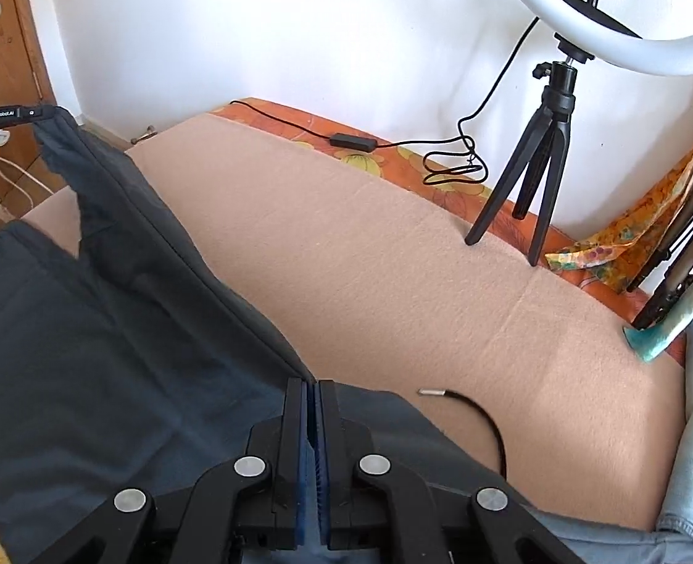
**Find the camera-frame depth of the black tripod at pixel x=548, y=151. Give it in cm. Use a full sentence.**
From the lens, the black tripod at pixel x=548, y=151 is about 32.3 cm away.

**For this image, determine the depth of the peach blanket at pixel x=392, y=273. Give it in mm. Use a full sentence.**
Measured from the camera, the peach blanket at pixel x=392, y=273 is 356 mm away.

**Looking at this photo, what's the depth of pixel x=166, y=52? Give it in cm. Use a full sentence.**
The z-distance from the camera to pixel x=166, y=52 is 68.7 cm.

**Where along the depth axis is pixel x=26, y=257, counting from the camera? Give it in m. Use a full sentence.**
The depth of pixel x=26, y=257 is 0.332 m.

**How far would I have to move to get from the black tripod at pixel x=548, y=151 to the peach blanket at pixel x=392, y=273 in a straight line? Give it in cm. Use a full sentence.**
Going straight from the black tripod at pixel x=548, y=151 to the peach blanket at pixel x=392, y=273 covers 20.2 cm.

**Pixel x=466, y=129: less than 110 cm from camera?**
yes

